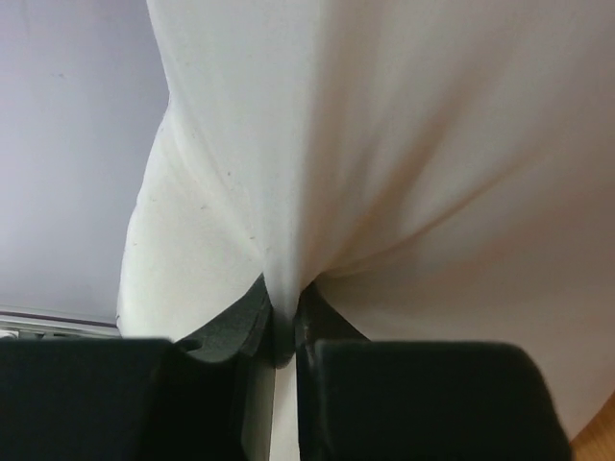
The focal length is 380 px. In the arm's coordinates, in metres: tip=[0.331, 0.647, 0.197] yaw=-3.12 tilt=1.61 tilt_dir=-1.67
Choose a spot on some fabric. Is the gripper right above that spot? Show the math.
Fabric: pixel (406, 154)
Where the gripper would land: (468, 309)
Error right in the image ≈ 0.044 m, ignoring height (the point only appears left of the landing spot because of the viewpoint)
Error up in the image ≈ 0.040 m
Image right, in the arm's axes = (cos(yaw), sin(yaw)) = (cos(-3.12), sin(-3.12)) = (-1.000, -0.022)
Image up, in the arm's axes = (-sin(yaw), cos(yaw)) = (0.022, -1.000)
Move = error right * image right + error up * image up = 0.044 * (-1.000, -0.022) + 0.040 * (0.022, -1.000) = (-0.043, -0.041) m
New position = tip + move = (0.331, 0.647) + (-0.043, -0.041) = (0.288, 0.606) m
Length of the move = sqrt((-0.043)^2 + (-0.041)^2) = 0.059 m
Lined up (within 0.02 m)? 0.059 >= 0.02, so no
